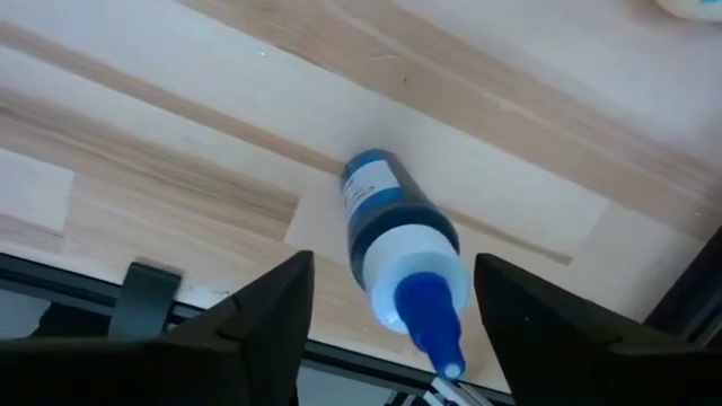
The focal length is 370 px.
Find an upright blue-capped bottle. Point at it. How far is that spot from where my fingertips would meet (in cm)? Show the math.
Where the fingertips would meet: at (397, 267), depth ≈ 10.9 cm
Upright blue-capped bottle: at (397, 231), depth ≈ 10.0 cm
Forward = object depth - fingertip depth = 10.0 - 10.9 = -0.9 cm
Right of the fingertips ≈ -0.1 cm
Down from the fingertips ≈ -1.1 cm
Total distance = sqrt(forward^2 + right^2 + down^2) = sqrt((-0.9)^2 + (-0.1)^2 + (-1.1)^2) = 1.4 cm
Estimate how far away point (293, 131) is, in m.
0.170
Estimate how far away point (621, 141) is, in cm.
18.8
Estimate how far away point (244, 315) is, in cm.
6.6
